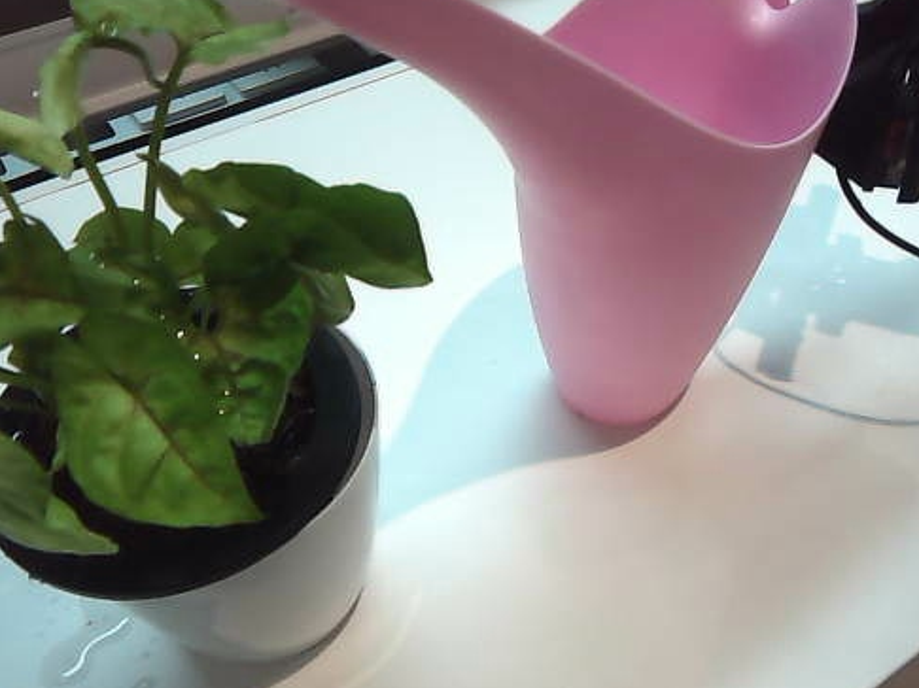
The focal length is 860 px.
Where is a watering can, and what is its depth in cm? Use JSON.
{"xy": [657, 125], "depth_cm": 26.9}
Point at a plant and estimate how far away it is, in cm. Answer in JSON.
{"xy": [152, 335], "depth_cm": 21.4}
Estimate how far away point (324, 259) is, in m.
0.245
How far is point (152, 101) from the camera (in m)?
0.674
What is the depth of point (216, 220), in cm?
24.3
